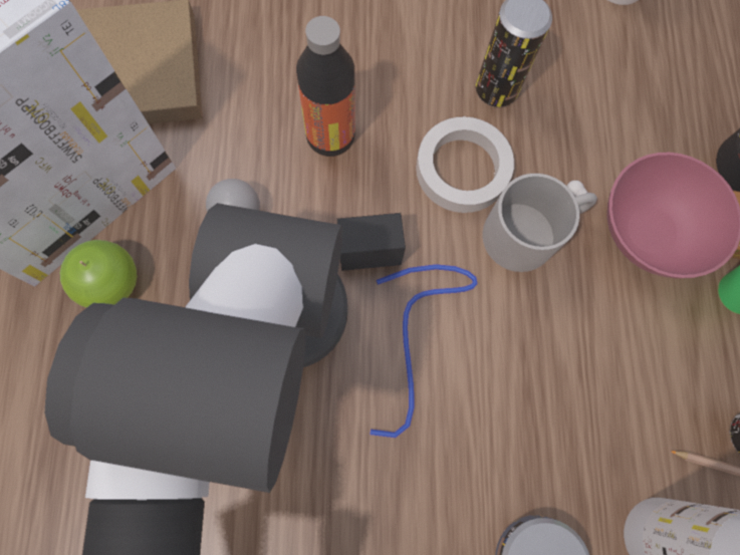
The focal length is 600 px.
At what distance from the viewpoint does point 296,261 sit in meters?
0.451

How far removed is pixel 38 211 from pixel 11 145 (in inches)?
3.70

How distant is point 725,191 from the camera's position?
2.110 ft

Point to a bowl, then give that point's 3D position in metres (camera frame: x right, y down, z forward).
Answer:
[674, 216], at (0.349, -0.070, 0.684)

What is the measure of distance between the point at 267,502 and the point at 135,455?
1.007 ft

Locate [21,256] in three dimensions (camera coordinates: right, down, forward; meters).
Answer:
(-0.341, -0.020, 0.594)

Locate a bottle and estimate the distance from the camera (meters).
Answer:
(326, 88), 0.572 meters

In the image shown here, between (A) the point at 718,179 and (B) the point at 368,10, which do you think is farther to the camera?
(B) the point at 368,10

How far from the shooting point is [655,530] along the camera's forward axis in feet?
1.759

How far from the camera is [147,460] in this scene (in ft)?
1.037

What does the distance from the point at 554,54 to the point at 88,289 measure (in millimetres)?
600

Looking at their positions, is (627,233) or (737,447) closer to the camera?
(737,447)

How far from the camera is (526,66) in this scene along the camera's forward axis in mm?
646

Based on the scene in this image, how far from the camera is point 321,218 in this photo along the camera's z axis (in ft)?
2.219

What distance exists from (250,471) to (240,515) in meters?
0.314

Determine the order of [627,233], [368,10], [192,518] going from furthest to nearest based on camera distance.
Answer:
[368,10] → [627,233] → [192,518]

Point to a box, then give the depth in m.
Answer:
[372, 241], 0.607 m

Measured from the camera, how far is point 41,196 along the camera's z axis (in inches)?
21.82

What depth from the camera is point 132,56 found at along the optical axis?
27.36 inches

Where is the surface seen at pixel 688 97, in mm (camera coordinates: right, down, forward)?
(390, -220, 733)
